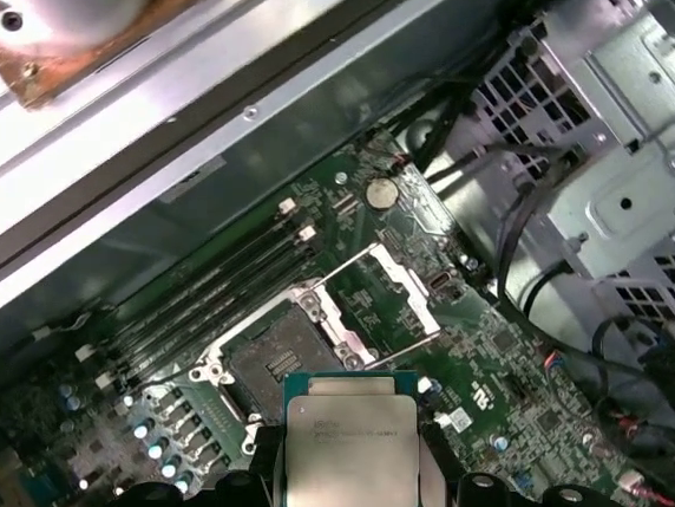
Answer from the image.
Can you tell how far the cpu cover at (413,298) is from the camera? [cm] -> Around 29.5 cm
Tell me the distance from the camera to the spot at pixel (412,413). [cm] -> Around 15.3 cm
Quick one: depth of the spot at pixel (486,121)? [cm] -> Around 32.4 cm
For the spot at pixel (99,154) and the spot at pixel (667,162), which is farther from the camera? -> The spot at pixel (99,154)
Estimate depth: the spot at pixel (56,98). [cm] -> Around 31.2 cm
